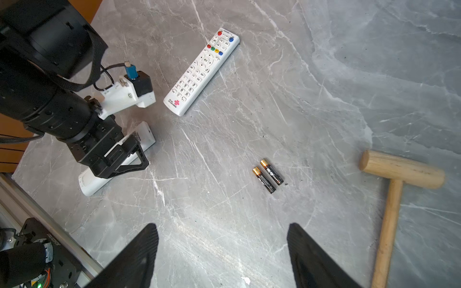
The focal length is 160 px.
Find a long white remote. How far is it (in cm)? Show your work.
Location: (218, 49)
Edge pixels: (170, 110), (231, 32)
Size in the image = sqrt((231 - 170)^2 + (110 - 32)^2) = 99 px
Real size: about 18.1 cm
Distance from the camera = focal length * real size / size in the image = 160 * 18.1 / 99 = 29.3 cm
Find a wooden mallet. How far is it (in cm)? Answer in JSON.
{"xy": [402, 170], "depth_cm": 18.9}
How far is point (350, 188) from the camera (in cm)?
22.1
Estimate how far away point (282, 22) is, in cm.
30.5
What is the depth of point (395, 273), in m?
0.191
